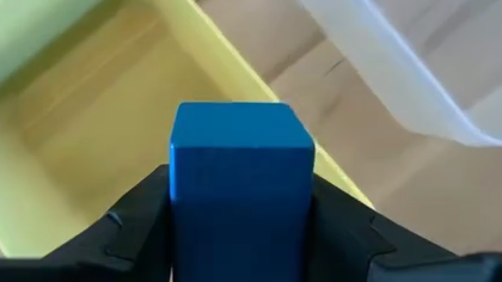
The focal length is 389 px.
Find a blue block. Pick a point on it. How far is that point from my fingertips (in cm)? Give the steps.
Where the fingertips would meet: pixel (232, 185), depth ≈ 11.0 cm
Blue block: pixel (239, 186), depth ≈ 8.0 cm
Ahead = object depth - fingertip depth = 8.0 - 11.0 = -3.0 cm
Right of the fingertips ≈ -0.1 cm
Down from the fingertips ≈ -0.5 cm
Total distance = √(ahead² + right² + down²) = √((-3.0)² + (-0.1)² + (-0.5)²) = 3.0 cm
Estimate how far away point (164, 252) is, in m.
0.082
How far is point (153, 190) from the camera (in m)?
0.087
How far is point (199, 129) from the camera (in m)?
0.087
